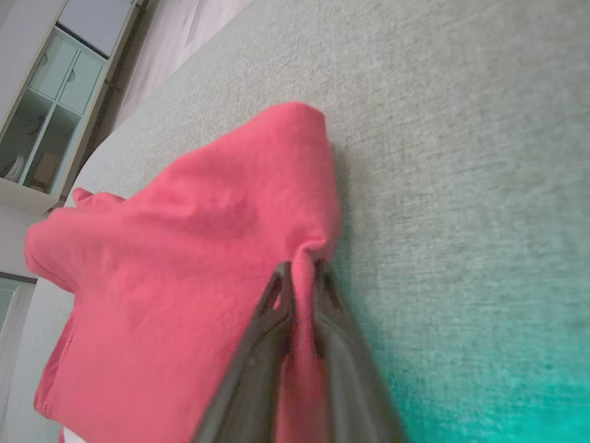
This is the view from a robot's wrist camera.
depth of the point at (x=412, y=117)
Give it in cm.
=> 10.2
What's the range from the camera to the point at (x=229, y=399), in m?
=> 0.055
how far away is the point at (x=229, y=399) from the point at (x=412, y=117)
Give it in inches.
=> 3.8
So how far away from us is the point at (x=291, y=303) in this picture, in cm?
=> 8.1
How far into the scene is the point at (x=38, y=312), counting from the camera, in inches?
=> 14.4
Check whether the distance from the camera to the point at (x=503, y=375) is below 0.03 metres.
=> no
